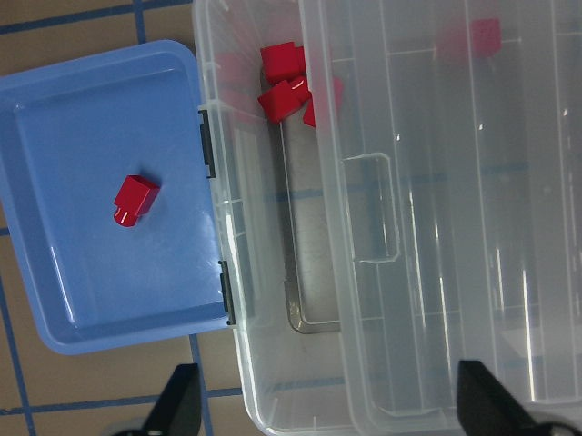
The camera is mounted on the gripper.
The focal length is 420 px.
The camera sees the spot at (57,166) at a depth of 0.511 m.
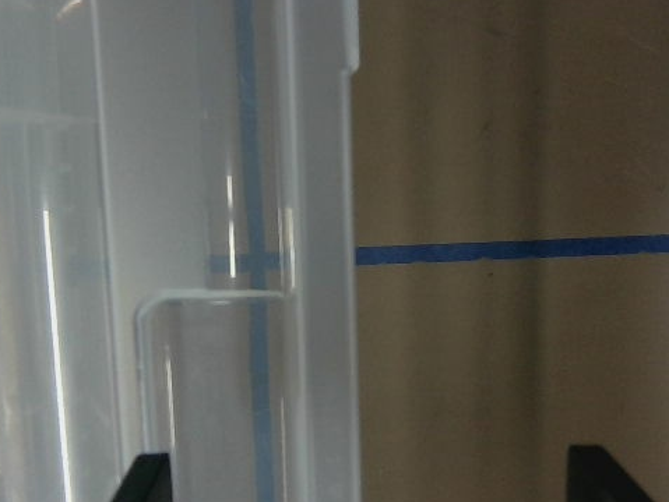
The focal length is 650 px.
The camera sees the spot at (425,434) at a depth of 0.367 m.
